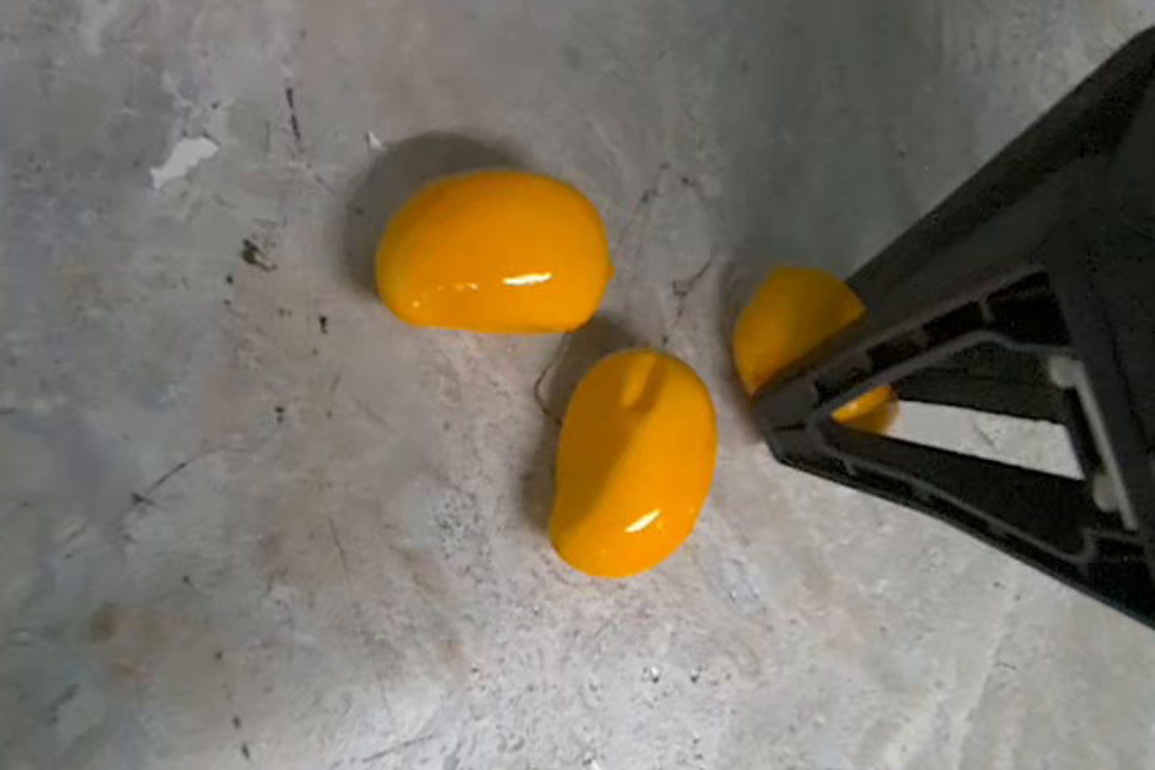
Question: Measure the small yellow-orange oval fruit at pixel (493, 255) for me, longest side. I need it in m. A rough figure will do.
Answer: approx. 0.04 meters

